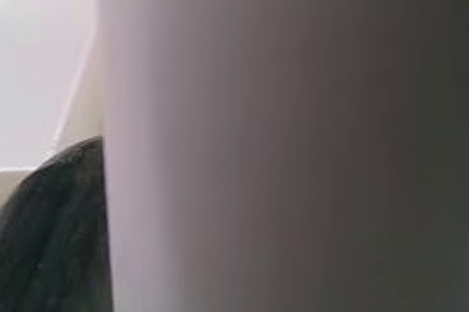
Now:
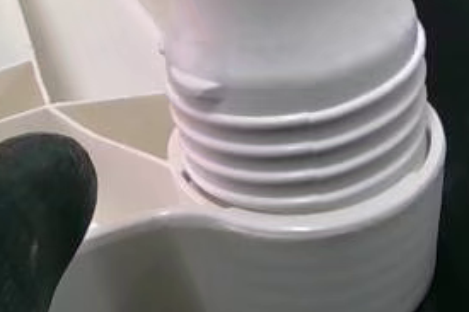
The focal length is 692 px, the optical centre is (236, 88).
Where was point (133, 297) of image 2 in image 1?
out of view
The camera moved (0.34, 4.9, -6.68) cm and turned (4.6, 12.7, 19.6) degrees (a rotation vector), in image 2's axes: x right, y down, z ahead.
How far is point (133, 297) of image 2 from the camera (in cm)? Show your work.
Match in image 1: out of view, so can't triangulate
Depth ≈ 12.5 cm
